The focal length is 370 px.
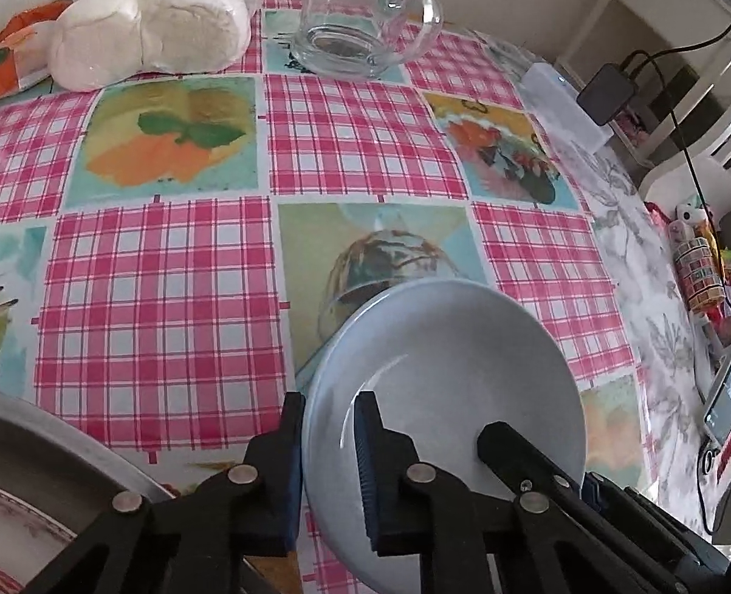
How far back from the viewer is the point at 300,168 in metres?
0.201

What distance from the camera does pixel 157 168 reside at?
17.6 cm

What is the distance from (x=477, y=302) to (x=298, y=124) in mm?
158

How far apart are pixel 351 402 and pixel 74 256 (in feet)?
0.507

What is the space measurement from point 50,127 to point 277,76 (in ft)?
0.559

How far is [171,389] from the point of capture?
14.0 centimetres

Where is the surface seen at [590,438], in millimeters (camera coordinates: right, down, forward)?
(144, 86, 191)

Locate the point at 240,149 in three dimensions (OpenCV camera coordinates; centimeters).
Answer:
(-7.1, -8.6, 19.5)

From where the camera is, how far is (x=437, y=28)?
0.625ft

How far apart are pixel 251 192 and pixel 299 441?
0.139 meters

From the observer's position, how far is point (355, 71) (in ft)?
0.825

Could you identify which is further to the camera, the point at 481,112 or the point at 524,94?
the point at 524,94

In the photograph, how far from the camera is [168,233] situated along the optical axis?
0.543 feet

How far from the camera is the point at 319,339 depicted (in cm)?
16.8

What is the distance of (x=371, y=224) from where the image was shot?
0.657 ft

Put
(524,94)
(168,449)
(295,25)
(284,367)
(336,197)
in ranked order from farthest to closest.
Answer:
1. (524,94)
2. (295,25)
3. (336,197)
4. (284,367)
5. (168,449)

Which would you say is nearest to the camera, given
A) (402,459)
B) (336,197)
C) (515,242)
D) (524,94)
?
(402,459)

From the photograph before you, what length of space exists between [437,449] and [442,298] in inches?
2.49

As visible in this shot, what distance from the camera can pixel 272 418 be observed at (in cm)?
14.9

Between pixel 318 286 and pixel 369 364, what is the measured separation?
5.6 cm

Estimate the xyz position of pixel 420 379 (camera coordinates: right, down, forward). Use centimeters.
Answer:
(2.2, 3.3, 14.5)

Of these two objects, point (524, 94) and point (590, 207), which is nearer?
point (590, 207)

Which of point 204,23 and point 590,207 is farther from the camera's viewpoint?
point 590,207
